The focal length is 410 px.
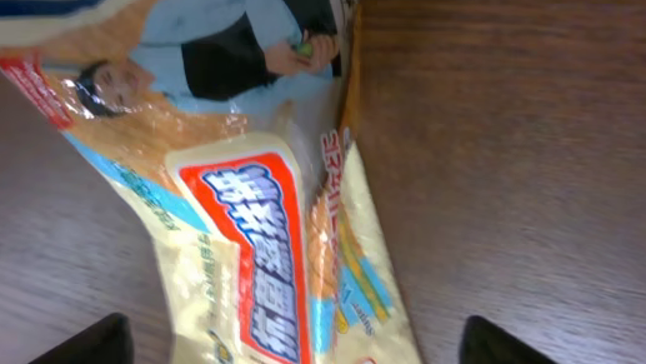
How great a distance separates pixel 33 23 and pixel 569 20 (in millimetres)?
177

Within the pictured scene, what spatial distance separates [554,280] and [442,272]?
0.04m

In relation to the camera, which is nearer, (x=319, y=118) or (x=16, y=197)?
(x=319, y=118)

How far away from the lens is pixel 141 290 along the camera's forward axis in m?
0.22

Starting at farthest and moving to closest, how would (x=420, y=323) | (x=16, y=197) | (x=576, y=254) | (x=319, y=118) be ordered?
(x=16, y=197)
(x=420, y=323)
(x=576, y=254)
(x=319, y=118)

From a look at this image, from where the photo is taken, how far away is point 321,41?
0.12m

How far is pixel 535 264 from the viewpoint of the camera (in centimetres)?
16.6

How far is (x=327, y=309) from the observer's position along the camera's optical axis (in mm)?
141

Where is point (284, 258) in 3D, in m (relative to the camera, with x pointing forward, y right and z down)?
(0.136, -0.013, 0.026)

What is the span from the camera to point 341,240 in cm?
17.8

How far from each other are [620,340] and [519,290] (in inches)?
1.60

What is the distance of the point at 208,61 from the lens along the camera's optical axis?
0.11 m

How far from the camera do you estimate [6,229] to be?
0.757 feet

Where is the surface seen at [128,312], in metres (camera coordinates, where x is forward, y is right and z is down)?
(0.222, -0.111, 0.074)

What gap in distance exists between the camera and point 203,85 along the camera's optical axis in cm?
11.5

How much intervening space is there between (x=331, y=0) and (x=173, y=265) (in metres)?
0.14

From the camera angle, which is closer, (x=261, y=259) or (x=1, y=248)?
(x=261, y=259)

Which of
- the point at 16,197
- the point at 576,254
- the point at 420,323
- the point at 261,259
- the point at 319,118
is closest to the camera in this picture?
the point at 319,118

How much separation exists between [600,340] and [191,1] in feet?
0.64

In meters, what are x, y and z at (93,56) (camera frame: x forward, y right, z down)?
(0.119, -0.071, -0.038)

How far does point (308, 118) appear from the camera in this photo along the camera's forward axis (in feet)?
0.39

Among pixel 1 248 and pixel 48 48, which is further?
pixel 1 248

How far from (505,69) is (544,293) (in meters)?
0.09
